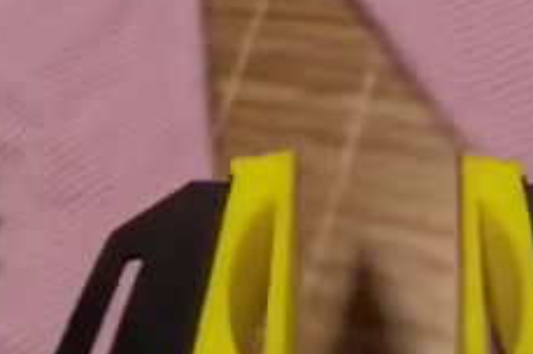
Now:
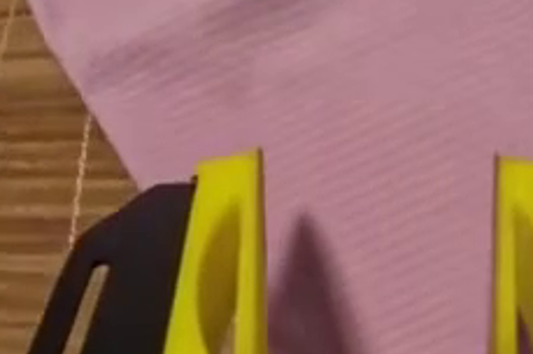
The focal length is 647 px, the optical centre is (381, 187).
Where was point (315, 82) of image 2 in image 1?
out of view
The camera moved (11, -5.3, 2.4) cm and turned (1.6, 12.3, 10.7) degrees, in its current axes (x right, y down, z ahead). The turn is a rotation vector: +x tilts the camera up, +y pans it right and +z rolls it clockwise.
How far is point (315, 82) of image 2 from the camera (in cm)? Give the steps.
Match in image 1: out of view, so can't triangulate
Depth by eye ≈ 25.7 cm
